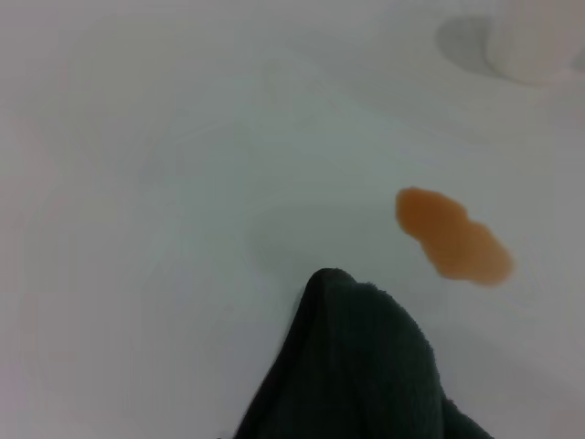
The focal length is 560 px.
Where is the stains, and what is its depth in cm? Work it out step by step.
Location: (454, 236)
Edge pixels: (407, 189), (494, 284)
Size in pixels = √((494 - 407)² + (284 - 189)²) = 129 px
Physical size ≈ 6.4 cm
Distance from the camera = focal length · physical size / size in pixels = 560 · 6.4 / 129 = 27.8 cm
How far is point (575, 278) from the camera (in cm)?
25.8
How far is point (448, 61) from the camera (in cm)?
35.9
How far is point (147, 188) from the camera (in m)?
0.273
